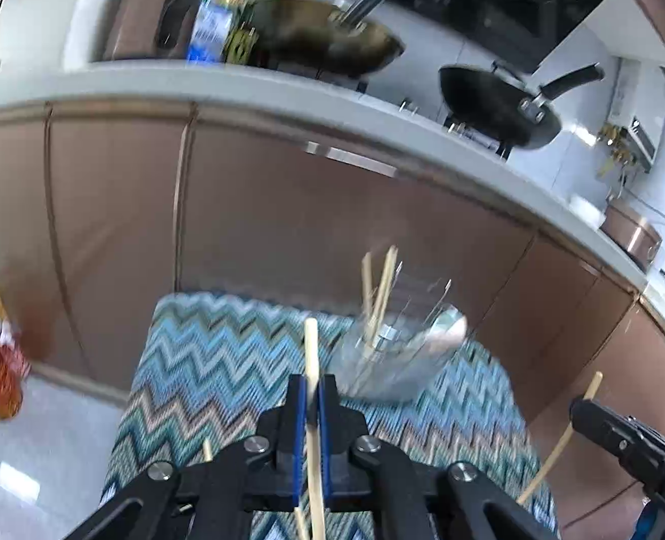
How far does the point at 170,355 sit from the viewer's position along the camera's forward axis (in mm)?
338

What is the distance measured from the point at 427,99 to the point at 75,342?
3.849ft

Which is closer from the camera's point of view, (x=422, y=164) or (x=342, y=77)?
(x=422, y=164)

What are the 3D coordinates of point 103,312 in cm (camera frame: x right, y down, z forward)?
(-44.0, 7.1, 47.7)

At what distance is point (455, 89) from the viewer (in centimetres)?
56.2

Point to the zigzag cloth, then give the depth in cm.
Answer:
[216, 360], 36.7 cm

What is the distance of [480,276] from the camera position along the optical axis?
1.668ft

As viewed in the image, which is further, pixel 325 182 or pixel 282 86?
pixel 325 182

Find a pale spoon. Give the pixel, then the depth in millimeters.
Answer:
(448, 327), 337 millimeters

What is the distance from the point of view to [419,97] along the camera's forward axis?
843 mm

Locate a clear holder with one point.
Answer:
[387,360]

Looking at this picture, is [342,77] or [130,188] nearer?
[130,188]

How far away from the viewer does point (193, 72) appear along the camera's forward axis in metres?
0.294

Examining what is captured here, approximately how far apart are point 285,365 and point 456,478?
36.2 centimetres

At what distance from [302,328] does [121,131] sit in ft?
1.313

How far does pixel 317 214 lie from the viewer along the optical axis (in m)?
0.424

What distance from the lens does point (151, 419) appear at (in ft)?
0.860

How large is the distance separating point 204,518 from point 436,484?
0.056 metres

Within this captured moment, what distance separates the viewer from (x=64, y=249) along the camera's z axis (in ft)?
1.300

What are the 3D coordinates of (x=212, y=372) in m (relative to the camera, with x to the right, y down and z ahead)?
(-0.148, 0.126, 0.349)
